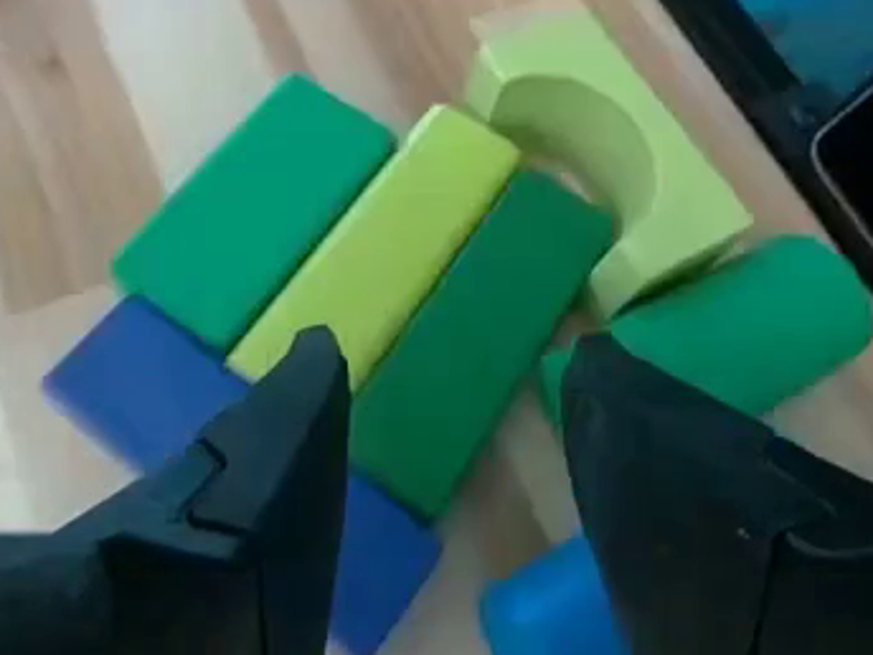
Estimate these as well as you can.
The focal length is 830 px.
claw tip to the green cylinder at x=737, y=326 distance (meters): 0.072
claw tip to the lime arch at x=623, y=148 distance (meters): 0.084
